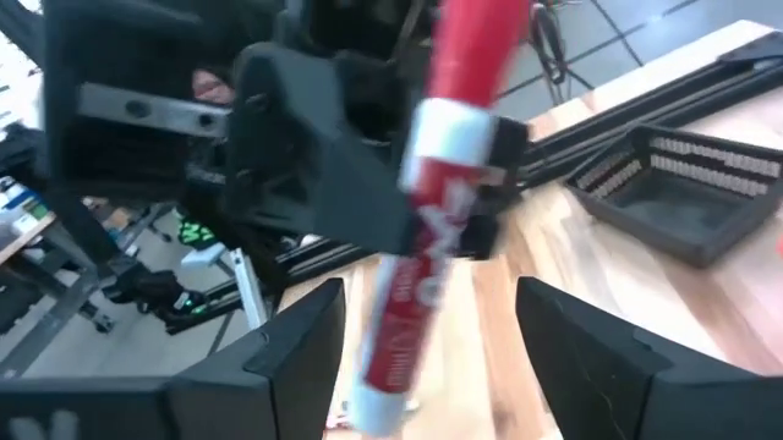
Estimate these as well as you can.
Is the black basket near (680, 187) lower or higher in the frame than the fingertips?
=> higher
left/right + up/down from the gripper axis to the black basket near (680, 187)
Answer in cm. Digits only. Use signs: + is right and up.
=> (+28.3, -5.3)
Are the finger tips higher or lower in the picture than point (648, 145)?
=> lower
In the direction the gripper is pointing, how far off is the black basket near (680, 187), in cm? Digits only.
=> 29.3
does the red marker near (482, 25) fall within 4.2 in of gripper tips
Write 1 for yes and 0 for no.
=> 1
